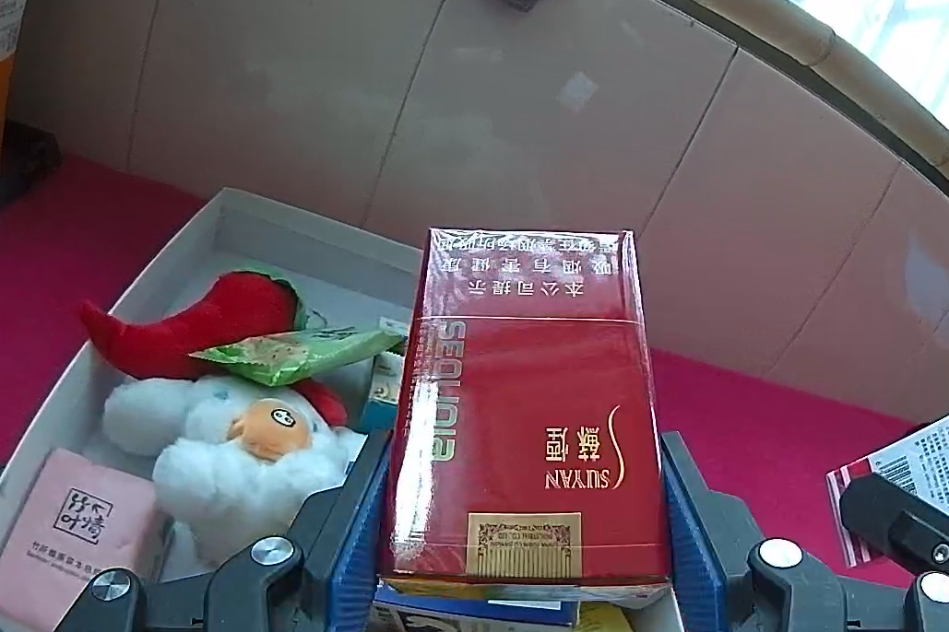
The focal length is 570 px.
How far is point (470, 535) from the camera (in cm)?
9.4
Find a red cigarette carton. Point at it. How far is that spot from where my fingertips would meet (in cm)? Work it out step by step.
Where the fingertips would meet: pixel (520, 460), depth: about 13.1 cm
Red cigarette carton: pixel (524, 407), depth: about 10.9 cm
Forward = object depth - fingertip depth = 10.9 - 13.1 = -2.2 cm
Right of the fingertips: about 0.1 cm
Down from the fingertips: about -1.6 cm
Total distance = sqrt(forward^2 + right^2 + down^2) = sqrt((-2.2)^2 + 0.1^2 + (-1.6)^2) = 2.7 cm
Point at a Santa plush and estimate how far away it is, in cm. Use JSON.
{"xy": [234, 435], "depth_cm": 16.9}
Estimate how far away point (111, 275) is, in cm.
26.7
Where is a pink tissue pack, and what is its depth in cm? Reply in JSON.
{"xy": [67, 527], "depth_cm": 13.1}
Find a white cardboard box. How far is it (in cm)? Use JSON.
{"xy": [272, 223], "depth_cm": 32.9}
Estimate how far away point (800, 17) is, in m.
0.37
